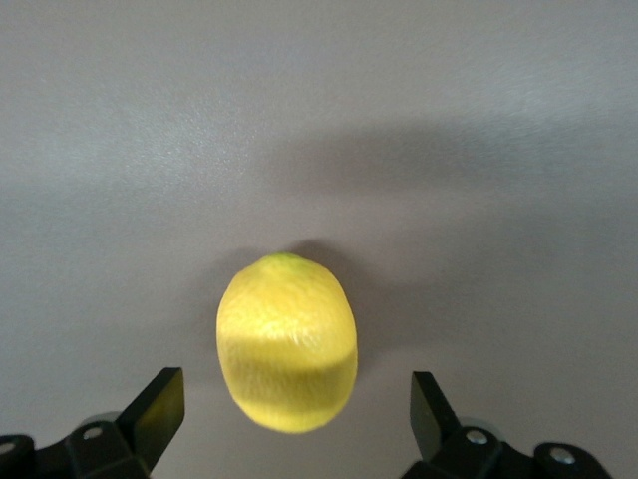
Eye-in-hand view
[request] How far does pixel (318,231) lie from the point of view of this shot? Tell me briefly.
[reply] Around 19.9 cm.
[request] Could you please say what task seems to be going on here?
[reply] The gripper appears to be getting ready to pick up the lemon.
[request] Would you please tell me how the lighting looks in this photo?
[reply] Dim and uneven, with soft shadows.
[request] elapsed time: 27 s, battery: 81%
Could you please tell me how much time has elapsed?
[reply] The elapsed time is 27 seconds.
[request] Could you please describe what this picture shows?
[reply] A yellow lemon sits on a plain grey surface, with the two black fingers of a gripper visible at the bottom corners.
